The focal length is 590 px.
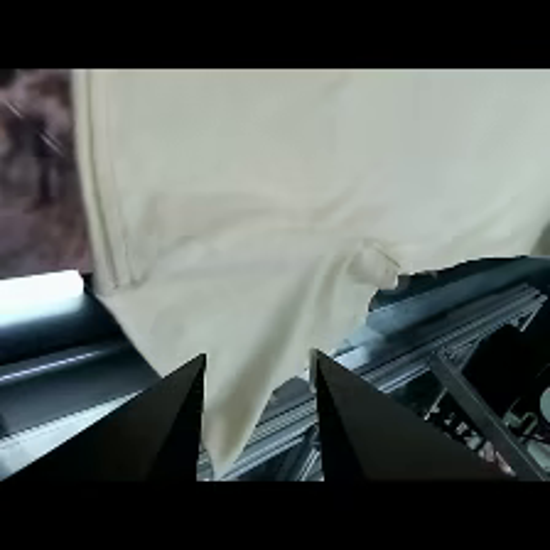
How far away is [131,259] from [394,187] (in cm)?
22.3

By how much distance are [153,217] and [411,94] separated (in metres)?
0.194

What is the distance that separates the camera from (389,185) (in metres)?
0.421

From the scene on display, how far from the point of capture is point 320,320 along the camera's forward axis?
44.0cm

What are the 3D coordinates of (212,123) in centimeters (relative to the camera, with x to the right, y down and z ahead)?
(-2.0, -7.4, 27.3)

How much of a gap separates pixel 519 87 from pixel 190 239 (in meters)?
0.324

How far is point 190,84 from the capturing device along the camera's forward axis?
9.95 inches

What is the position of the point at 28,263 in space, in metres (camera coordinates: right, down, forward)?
(-0.098, -0.009, 0.253)

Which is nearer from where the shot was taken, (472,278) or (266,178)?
(266,178)

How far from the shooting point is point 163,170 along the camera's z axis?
268 mm

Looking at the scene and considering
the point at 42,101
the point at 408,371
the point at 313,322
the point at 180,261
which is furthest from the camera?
the point at 408,371

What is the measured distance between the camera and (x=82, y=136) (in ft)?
0.761

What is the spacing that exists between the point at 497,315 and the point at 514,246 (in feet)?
0.348

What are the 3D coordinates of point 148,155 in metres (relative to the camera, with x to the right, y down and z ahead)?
(-0.047, -0.056, 0.258)

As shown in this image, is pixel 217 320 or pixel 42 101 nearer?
pixel 42 101

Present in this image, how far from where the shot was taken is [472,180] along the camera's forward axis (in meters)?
0.510

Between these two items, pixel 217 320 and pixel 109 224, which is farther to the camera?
pixel 217 320

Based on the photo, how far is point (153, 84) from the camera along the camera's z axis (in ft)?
0.788

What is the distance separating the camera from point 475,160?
49.0cm

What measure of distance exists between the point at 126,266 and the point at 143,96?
82 millimetres

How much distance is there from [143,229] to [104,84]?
7.5 centimetres

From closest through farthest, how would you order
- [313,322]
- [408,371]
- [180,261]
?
[180,261], [313,322], [408,371]

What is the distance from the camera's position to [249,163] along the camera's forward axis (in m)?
0.305
